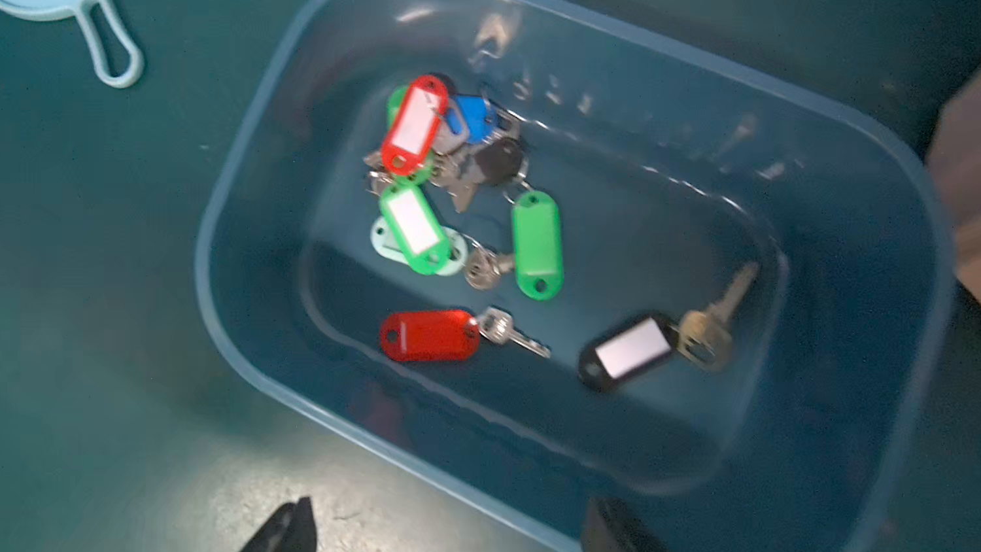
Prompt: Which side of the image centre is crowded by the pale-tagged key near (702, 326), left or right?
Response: Right

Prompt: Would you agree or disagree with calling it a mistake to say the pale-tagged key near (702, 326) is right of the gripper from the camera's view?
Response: Disagree

